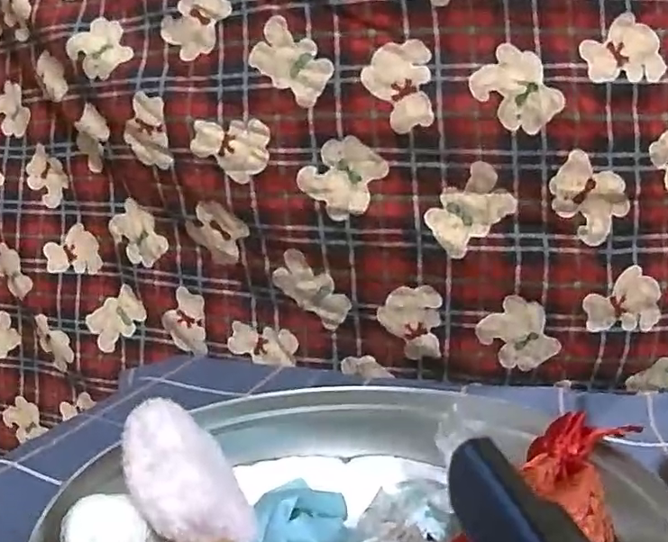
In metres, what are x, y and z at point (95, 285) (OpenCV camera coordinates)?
(-0.270, 0.016, 0.585)

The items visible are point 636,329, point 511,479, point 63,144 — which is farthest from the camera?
point 63,144

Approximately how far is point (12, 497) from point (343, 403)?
0.694ft

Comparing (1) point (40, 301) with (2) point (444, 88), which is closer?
(2) point (444, 88)

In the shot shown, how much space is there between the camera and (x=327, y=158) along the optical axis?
1.511 ft

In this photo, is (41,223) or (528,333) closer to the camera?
(528,333)

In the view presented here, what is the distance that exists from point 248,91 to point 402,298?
224 millimetres

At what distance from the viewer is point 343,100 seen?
0.442m

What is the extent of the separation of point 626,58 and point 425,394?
31.3 cm

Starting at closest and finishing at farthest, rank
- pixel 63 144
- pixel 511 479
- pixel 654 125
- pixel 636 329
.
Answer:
pixel 511 479, pixel 654 125, pixel 636 329, pixel 63 144

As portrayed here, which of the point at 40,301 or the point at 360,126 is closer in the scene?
the point at 360,126

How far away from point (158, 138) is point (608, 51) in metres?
0.408

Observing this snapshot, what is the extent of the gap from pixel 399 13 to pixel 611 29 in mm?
179

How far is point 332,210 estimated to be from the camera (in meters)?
0.465

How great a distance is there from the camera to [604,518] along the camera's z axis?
0.603 ft

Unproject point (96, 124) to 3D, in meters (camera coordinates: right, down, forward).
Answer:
(-0.239, -0.154, 0.514)

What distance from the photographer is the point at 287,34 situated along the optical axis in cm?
44.4

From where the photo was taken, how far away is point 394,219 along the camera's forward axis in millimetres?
454

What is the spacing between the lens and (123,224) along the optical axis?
559 millimetres

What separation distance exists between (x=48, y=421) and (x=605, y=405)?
642mm

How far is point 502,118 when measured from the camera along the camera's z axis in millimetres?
412

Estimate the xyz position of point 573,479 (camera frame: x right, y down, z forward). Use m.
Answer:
(0.103, 0.083, 0.202)

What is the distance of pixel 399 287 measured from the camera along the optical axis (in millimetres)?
475
